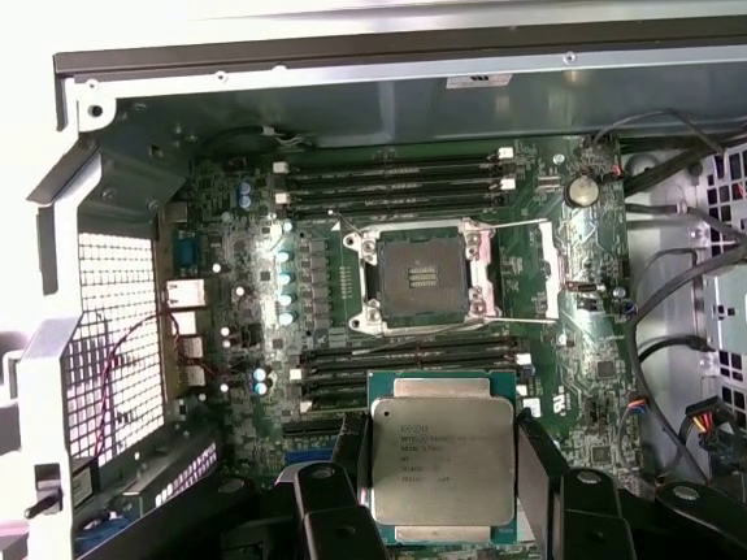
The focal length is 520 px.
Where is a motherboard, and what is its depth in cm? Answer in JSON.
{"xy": [351, 264], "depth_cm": 34.8}
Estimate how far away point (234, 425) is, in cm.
34.6
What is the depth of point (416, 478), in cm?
15.0
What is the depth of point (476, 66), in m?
0.20
